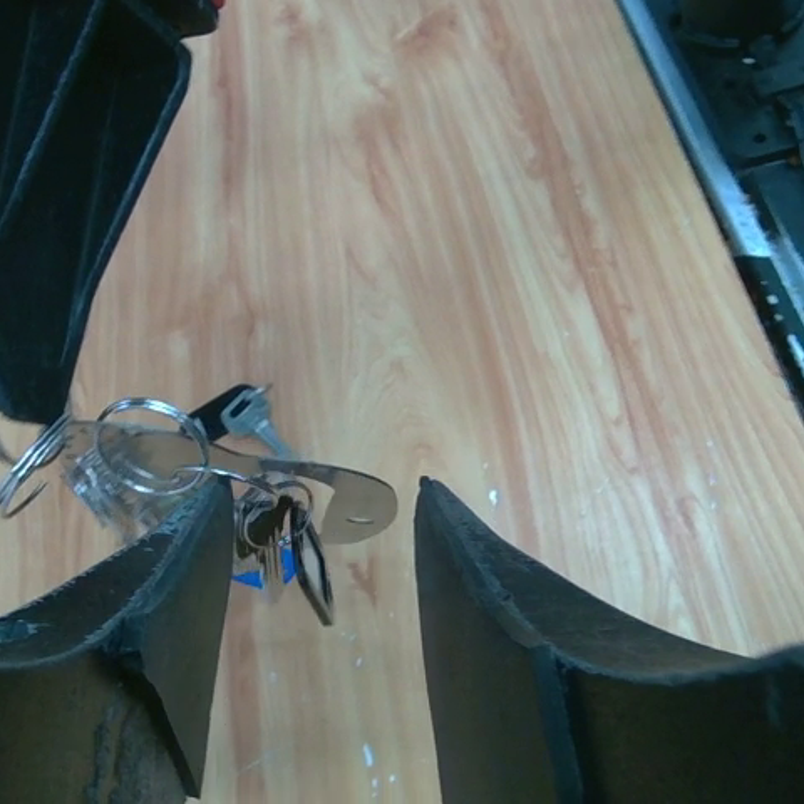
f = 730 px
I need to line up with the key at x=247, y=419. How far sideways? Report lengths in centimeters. left 4.4 cm
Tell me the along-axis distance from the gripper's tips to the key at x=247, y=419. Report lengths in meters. 0.157 m
